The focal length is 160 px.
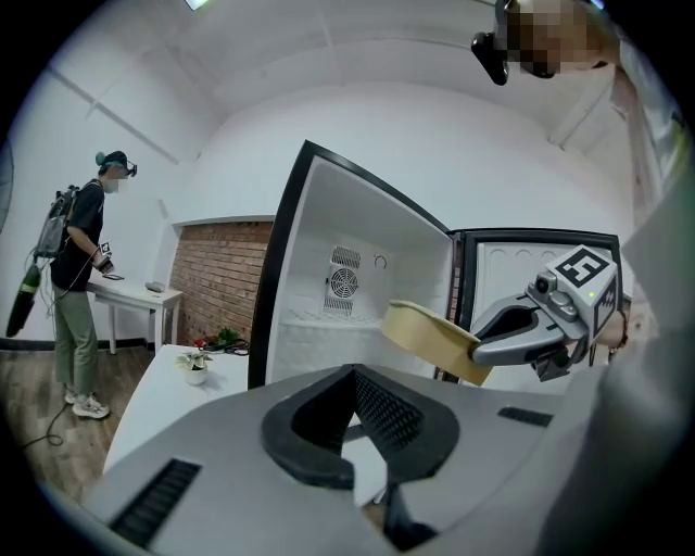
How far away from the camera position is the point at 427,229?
1.149 ft

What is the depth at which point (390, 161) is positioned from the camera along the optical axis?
825 mm

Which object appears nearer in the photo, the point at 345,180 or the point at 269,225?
the point at 345,180

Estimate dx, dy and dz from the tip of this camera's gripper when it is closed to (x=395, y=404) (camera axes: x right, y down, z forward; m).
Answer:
(0.014, 0.007, -0.045)

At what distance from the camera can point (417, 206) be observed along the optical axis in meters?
0.31

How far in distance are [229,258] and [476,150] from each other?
6.273 feet

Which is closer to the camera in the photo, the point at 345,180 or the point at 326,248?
the point at 345,180

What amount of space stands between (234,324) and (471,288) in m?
1.34

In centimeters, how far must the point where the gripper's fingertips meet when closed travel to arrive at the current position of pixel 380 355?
45.3

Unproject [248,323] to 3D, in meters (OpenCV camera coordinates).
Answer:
(-0.682, 0.304, 0.990)

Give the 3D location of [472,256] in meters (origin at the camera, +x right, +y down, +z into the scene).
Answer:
(0.287, -0.050, 0.326)

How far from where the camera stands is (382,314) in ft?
1.72

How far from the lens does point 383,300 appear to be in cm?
52.9

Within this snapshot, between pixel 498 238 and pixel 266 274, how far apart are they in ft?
1.52

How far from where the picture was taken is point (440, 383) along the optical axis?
71 mm

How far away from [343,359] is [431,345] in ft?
1.17

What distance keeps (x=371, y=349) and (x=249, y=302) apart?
2.998 ft

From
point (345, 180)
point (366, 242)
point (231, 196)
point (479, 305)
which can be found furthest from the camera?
point (231, 196)

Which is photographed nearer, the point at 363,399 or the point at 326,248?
the point at 363,399

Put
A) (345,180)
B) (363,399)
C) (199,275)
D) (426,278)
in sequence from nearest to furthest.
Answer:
(363,399)
(345,180)
(426,278)
(199,275)

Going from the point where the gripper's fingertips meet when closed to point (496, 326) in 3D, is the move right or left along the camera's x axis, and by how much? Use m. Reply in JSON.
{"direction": "right", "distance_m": 0.170}

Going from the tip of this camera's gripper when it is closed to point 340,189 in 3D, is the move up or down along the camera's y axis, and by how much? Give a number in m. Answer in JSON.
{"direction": "up", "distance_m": 0.207}

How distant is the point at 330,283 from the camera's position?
43.4 cm

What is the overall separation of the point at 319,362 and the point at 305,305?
0.538 ft

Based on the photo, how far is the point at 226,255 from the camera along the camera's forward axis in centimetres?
112.4

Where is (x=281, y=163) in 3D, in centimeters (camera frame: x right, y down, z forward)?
(-47.5, -81.7, 97.6)

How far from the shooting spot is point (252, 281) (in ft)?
3.38
